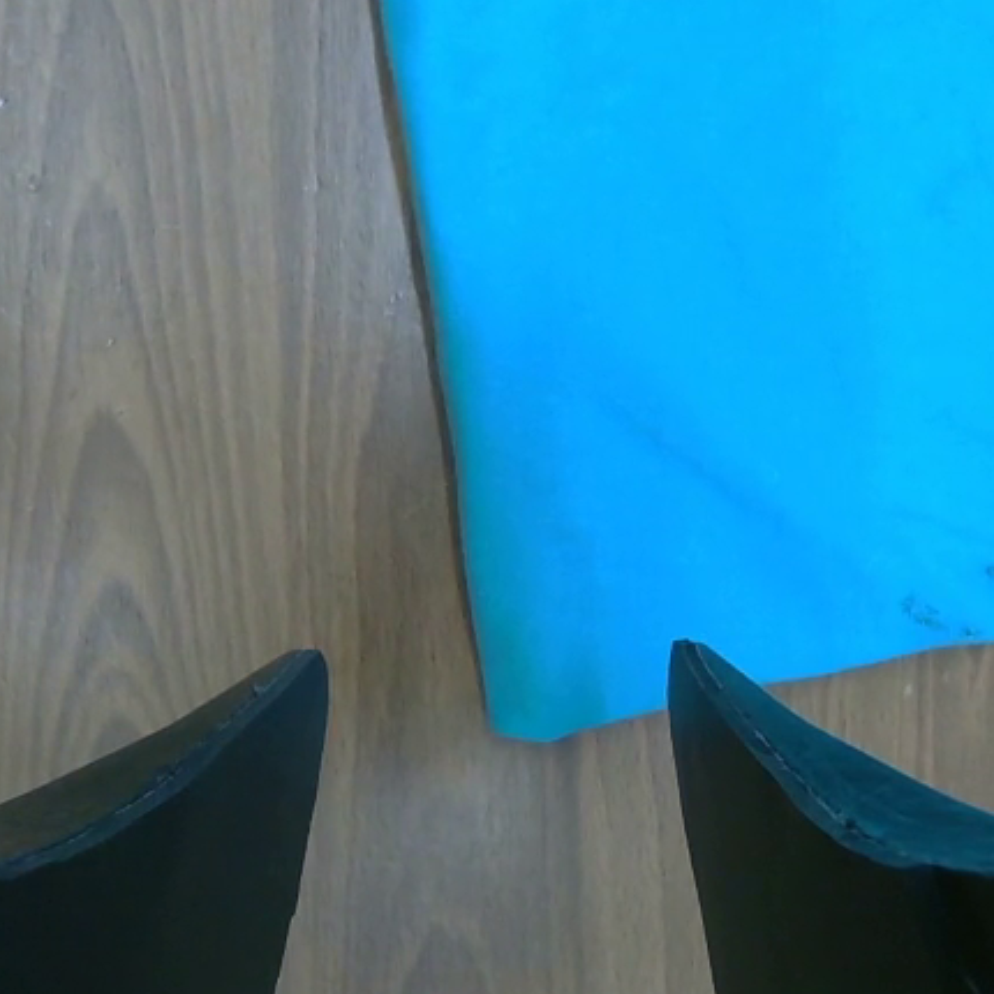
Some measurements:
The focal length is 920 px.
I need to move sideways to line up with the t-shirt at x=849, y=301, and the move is eight centimetres to the right.
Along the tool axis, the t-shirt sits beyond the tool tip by ten centimetres.
